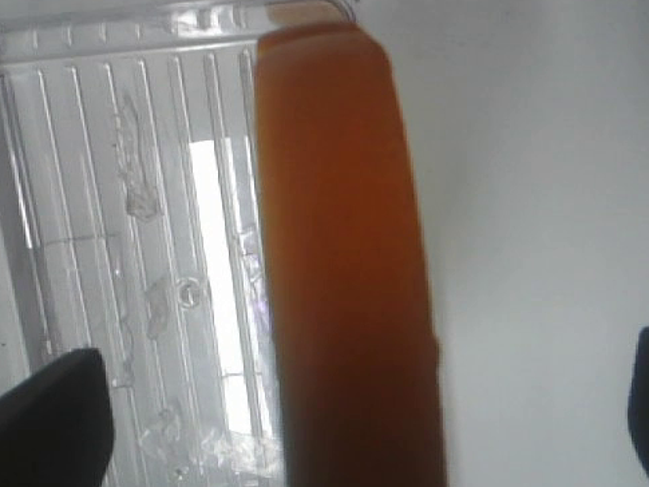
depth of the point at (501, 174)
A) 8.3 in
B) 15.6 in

A

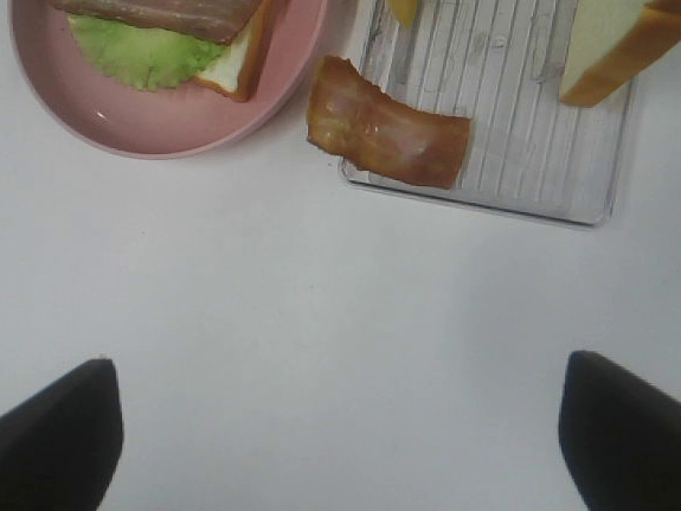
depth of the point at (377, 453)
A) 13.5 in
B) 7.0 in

A

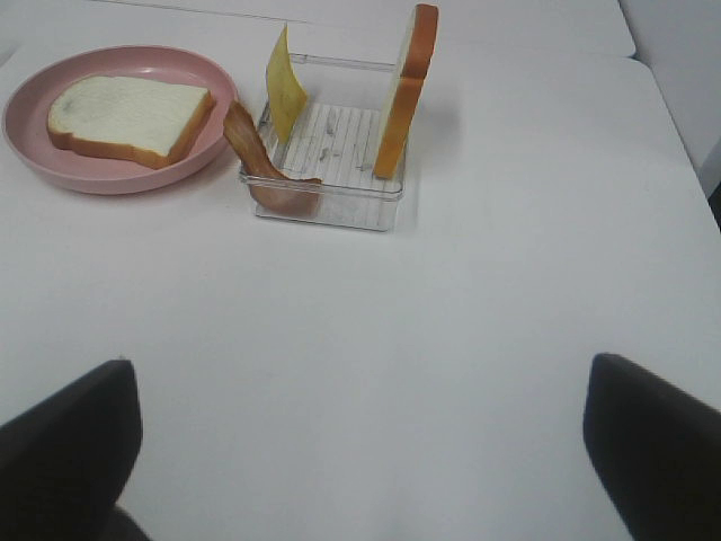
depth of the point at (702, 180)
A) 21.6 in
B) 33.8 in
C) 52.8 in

A

